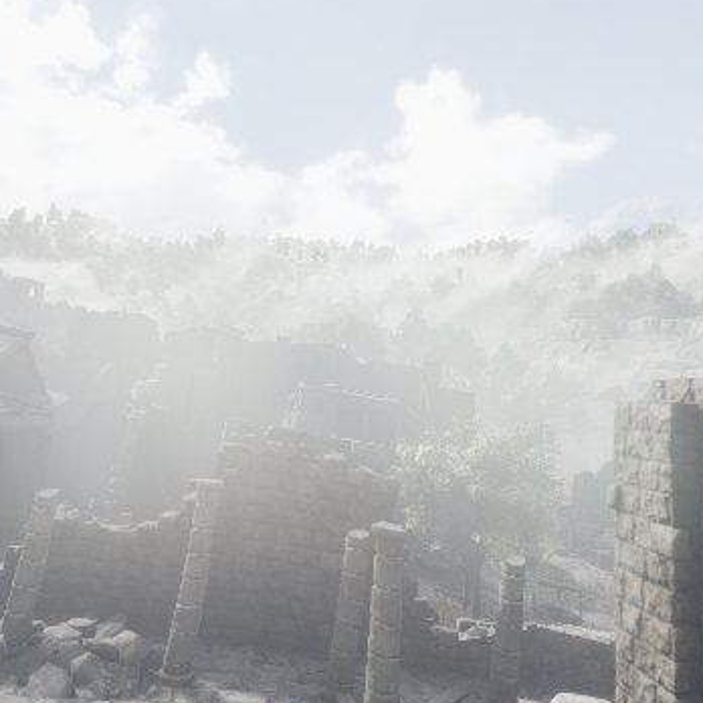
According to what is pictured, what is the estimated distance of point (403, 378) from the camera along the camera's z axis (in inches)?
2737

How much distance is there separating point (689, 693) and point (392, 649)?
4736 millimetres

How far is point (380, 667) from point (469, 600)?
23858 millimetres

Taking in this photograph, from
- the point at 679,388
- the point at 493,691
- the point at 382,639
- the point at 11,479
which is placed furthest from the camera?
the point at 11,479

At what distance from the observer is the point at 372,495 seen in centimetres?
1810

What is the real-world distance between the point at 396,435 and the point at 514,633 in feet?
97.7

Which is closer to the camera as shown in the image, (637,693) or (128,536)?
(637,693)

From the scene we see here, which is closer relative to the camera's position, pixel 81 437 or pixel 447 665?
pixel 447 665

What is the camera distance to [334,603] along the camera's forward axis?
1777 centimetres

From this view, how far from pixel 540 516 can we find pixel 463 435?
191 inches

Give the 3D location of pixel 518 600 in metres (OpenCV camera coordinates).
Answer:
(3.60, 5.34, 15.78)

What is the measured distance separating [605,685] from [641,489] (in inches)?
468

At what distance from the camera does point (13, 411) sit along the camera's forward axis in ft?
82.9

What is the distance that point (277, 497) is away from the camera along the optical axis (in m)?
17.8

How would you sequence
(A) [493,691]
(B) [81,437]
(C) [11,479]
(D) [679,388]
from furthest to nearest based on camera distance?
(B) [81,437] → (C) [11,479] → (A) [493,691] → (D) [679,388]

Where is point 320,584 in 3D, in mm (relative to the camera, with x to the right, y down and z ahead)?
(-903, 5773, 17749)

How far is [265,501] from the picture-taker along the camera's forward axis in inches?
697

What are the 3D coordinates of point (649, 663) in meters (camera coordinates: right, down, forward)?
(3.55, 3.65, 8.86)

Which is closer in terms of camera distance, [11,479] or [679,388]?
[679,388]

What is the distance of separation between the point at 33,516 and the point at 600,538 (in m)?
51.9

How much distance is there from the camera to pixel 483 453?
29.1 metres

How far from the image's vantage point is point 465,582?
34073mm

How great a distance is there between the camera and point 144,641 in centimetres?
1468
